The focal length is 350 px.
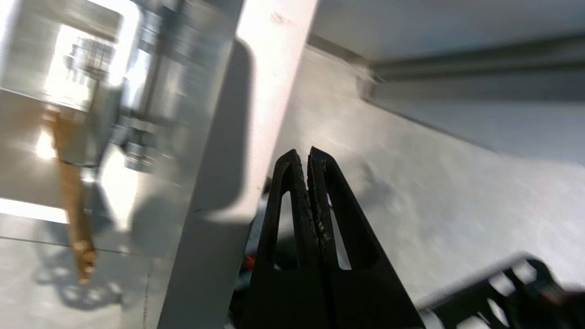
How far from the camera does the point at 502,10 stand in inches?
20.34

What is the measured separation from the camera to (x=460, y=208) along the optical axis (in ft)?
4.10

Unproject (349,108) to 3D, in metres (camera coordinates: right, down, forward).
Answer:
(0.166, -0.167, 1.070)

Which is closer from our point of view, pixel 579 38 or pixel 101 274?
pixel 579 38

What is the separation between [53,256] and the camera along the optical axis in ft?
2.58

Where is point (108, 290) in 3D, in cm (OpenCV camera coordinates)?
(-45.4, 30.8, 82.9)

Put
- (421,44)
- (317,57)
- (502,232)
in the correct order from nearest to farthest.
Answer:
(421,44)
(317,57)
(502,232)

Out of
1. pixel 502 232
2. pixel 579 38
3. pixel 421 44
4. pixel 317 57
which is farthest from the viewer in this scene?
pixel 502 232

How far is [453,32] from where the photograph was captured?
0.63 m

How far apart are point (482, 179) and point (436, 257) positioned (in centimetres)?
31.8

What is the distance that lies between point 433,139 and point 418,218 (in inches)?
10.61

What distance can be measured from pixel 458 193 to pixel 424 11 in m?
0.83

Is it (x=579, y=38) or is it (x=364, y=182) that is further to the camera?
(x=364, y=182)

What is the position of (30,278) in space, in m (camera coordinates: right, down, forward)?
(-0.603, 0.261, 0.769)

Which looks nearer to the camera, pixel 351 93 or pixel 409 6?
pixel 409 6

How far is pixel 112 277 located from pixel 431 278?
1.04 m

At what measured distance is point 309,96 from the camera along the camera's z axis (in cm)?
101.9

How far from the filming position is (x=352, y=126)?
1.09 meters

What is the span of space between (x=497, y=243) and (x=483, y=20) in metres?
1.03

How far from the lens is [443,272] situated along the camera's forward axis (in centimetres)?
127.0

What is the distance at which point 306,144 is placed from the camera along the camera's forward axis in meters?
1.05

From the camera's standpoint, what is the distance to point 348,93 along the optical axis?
1060 mm

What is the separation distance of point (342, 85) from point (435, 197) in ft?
1.68
